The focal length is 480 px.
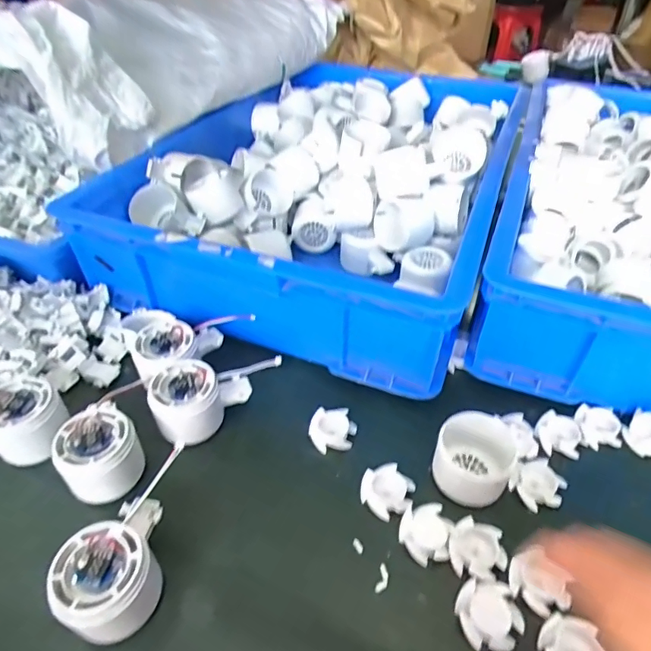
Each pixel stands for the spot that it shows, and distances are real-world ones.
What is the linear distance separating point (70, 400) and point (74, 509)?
0.382 ft

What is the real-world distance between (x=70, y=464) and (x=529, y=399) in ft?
1.310

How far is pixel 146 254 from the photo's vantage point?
19.10 inches

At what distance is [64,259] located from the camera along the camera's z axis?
52.6 centimetres

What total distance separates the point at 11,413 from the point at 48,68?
1.137ft

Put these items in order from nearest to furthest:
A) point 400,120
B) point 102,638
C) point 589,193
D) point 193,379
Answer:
point 102,638, point 193,379, point 589,193, point 400,120

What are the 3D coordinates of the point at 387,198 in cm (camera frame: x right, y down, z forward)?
(7.1, -14.6, 55.7)

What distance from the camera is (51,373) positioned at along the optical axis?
461 mm

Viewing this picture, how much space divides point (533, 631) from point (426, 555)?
7.9 centimetres

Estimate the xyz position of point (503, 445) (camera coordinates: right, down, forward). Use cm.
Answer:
(14.0, 9.4, 38.2)

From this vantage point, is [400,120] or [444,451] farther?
[400,120]

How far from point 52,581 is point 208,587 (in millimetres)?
98

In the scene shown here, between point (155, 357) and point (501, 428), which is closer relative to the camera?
point (501, 428)

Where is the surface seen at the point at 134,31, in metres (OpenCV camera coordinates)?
(-0.239, -0.368, 0.606)

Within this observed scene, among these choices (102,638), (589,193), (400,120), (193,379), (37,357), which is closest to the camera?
(102,638)

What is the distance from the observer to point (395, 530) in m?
0.368

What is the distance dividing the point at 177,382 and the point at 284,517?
5.67 inches

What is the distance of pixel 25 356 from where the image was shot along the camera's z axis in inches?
17.77

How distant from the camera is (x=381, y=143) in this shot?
564 mm

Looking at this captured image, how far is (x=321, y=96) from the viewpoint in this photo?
0.760m

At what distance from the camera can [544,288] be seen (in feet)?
1.298

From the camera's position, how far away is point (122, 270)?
525 mm

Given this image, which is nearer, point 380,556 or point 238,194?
point 380,556
